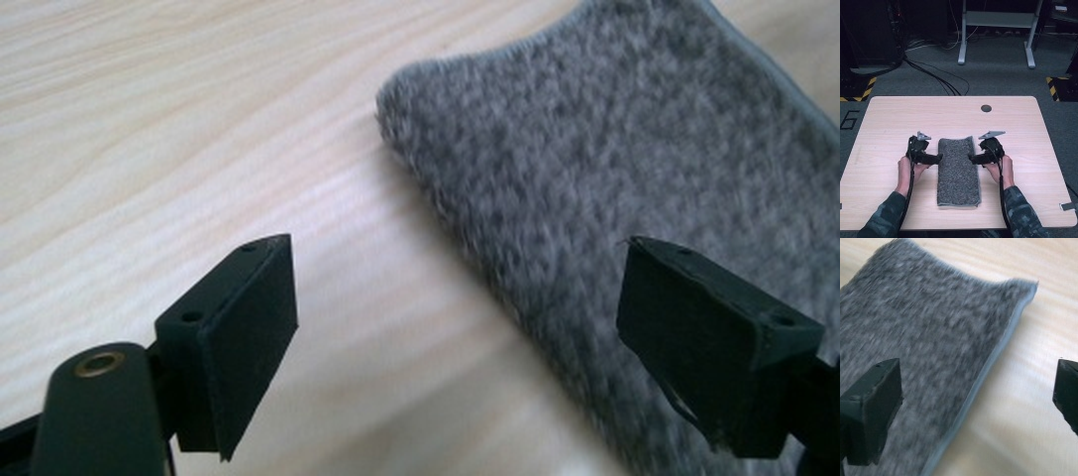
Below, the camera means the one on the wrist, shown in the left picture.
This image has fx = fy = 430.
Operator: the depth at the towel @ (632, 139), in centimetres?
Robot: 16.1
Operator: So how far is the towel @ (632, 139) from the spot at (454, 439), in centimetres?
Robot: 12.4
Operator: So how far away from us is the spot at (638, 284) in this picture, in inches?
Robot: 3.5
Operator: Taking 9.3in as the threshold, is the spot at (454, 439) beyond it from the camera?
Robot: no
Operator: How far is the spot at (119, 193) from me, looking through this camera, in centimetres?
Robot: 14.5
